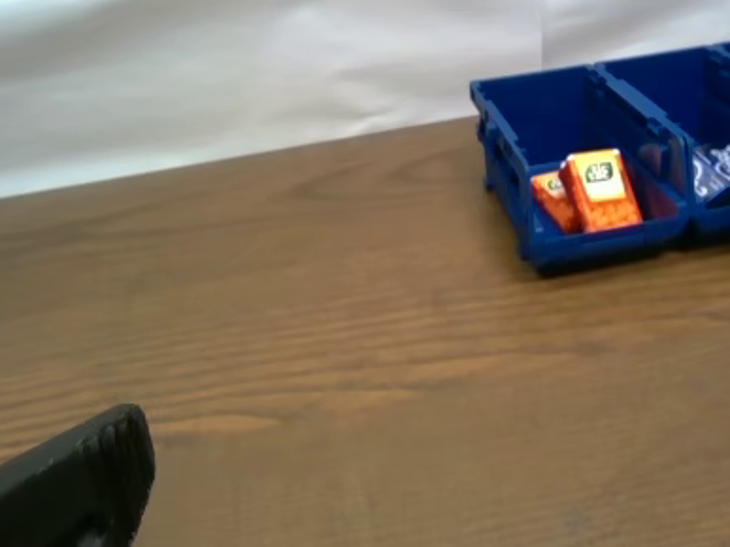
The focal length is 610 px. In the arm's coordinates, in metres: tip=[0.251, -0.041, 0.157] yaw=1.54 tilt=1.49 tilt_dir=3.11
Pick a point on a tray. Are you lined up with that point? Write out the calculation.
Tray: pixel (502, 146)
Going straight down, the gripper lands: below the image
Error right in the image ≈ 0.018 m
Error up in the image ≈ 0.309 m
Image right, in the arm's axes = (cos(yaw), sin(yaw)) = (cos(1.54), sin(1.54)) = (0.031, 1.000)
Image up, in the arm's axes = (-sin(yaw), cos(yaw)) = (-1.000, 0.031)
Move = error right × image right + error up × image up = 0.018 × (0.031, 1.000) + 0.309 × (-1.000, 0.031) = (-0.308, 0.028) m
Goal = tip + move = (0.251, -0.041) + (-0.308, 0.028) = (-0.057, -0.013) m
Length of the move = √((-0.308)² + 0.028²) = 0.309 m
Lined up (within 0.02 m)? 0.309 ≥ 0.02, so no
